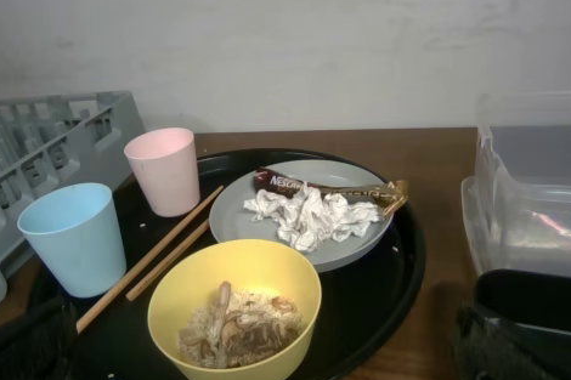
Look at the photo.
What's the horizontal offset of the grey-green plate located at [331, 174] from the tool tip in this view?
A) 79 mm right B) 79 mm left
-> A
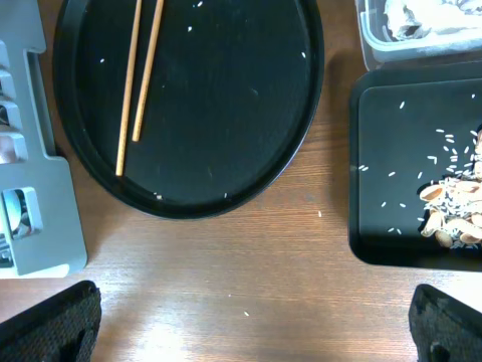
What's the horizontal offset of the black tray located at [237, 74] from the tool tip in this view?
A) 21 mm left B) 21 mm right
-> A
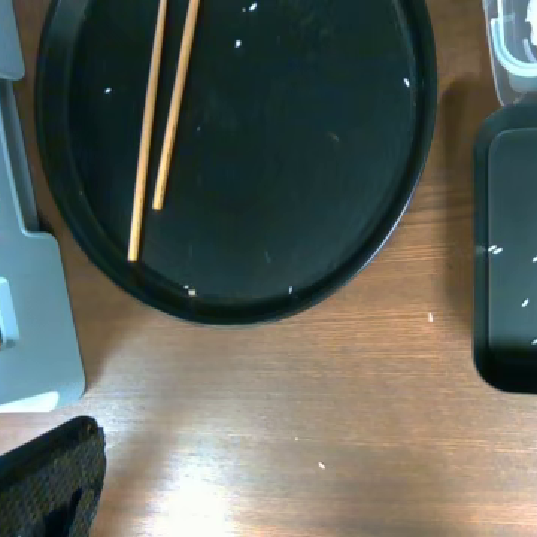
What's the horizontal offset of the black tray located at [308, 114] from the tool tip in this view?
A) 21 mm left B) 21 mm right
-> A
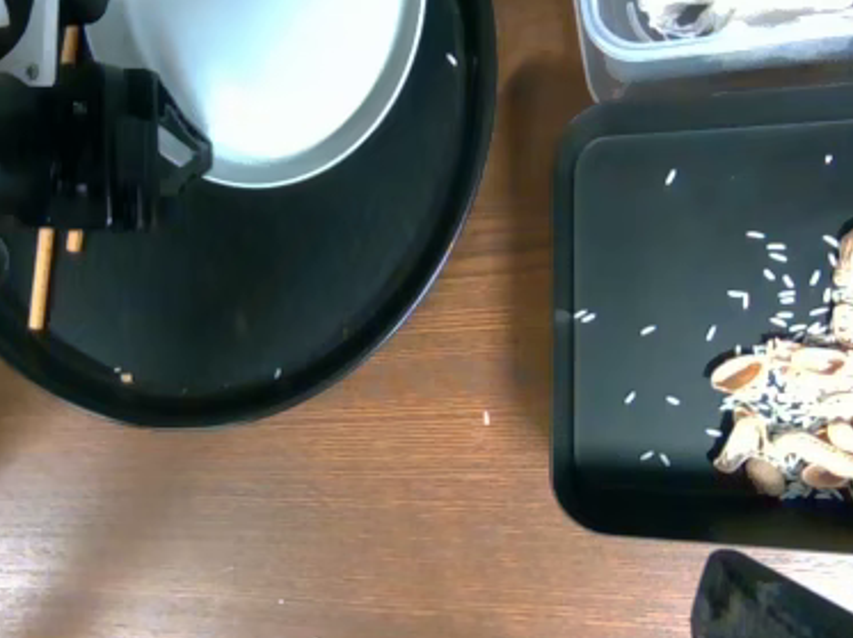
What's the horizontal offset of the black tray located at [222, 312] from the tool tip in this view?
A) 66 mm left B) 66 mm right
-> A
